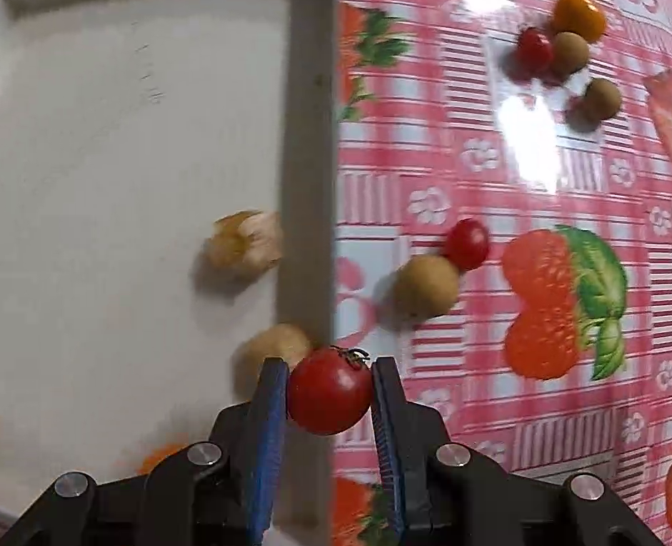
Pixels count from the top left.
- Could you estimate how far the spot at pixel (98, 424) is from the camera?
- around 17.5 cm
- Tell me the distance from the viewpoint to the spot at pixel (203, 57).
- around 19.8 cm
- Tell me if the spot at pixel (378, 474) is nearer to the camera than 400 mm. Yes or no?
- yes
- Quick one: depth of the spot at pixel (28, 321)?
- around 17.6 cm
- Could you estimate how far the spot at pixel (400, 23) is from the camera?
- around 21.5 cm
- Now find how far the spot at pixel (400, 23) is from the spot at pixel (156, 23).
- around 13.5 cm
